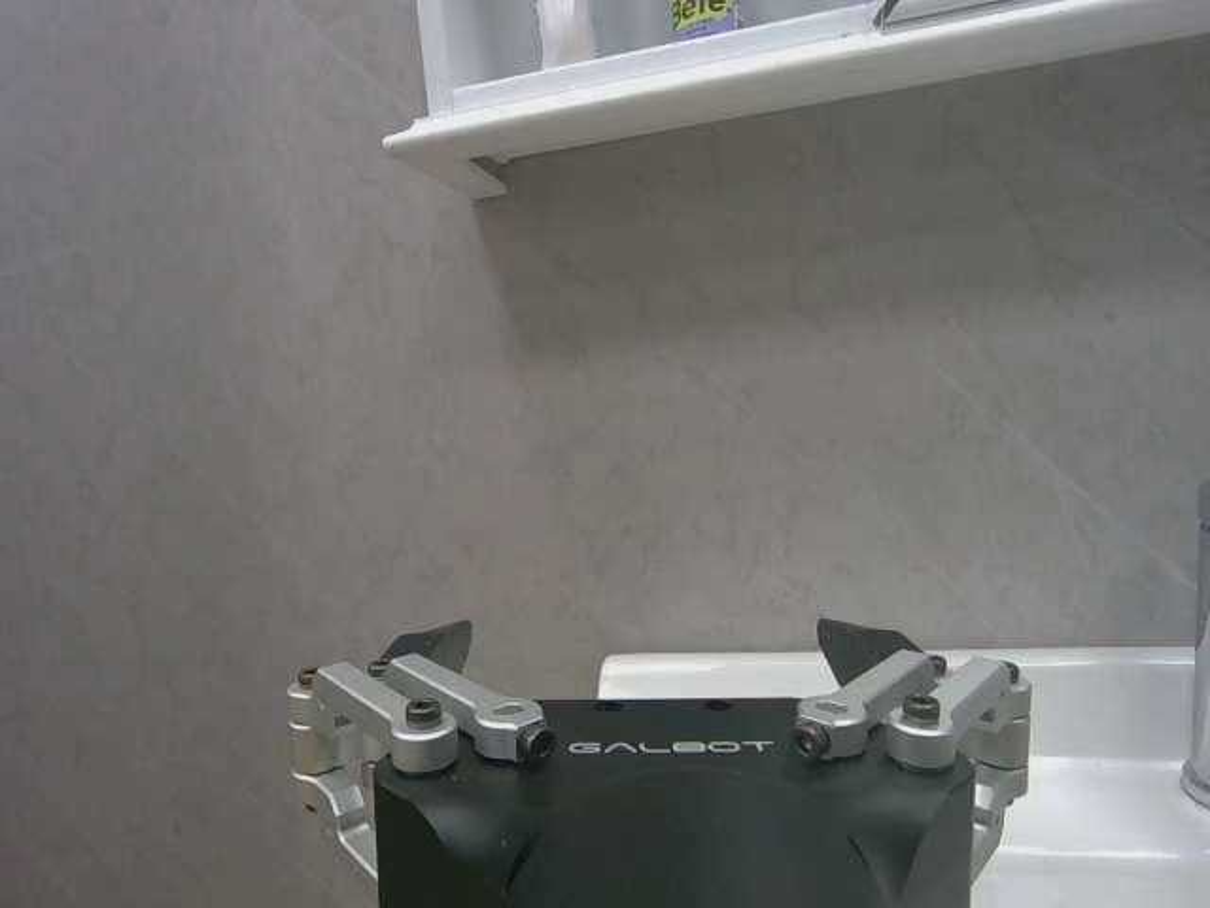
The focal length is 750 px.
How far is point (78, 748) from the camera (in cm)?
75.8
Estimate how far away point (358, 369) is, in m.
0.63
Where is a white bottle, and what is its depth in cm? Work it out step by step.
Location: (573, 33)
Edge pixels: (541, 34), (591, 28)
Span in the image = √((591 − 541)² + (34 − 28)²) = 50 px
Real span ≈ 3.3 cm
Depth = focal length × real span / span in the image = 750 × 3.3 / 50 = 49.5 cm
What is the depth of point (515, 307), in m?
0.59
